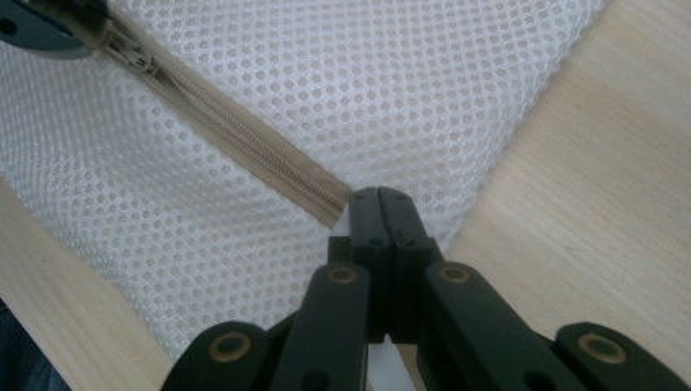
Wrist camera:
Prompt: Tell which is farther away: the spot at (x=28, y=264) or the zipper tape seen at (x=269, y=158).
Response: the spot at (x=28, y=264)

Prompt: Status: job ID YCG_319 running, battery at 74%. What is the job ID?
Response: YCG_319

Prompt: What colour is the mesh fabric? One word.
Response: White

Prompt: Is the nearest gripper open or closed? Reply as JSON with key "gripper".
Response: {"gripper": "closed"}

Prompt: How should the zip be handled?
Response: Pull gently along its track, holding the fabric taut.

